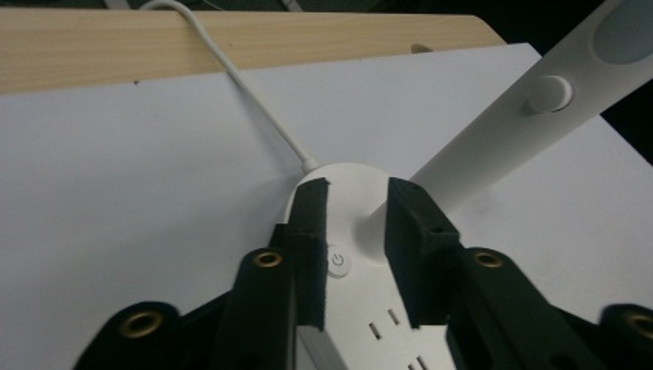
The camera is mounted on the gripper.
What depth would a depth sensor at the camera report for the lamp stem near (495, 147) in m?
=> 0.106
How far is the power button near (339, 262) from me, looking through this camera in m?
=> 0.161
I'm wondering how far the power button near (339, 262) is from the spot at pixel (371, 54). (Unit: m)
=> 0.279
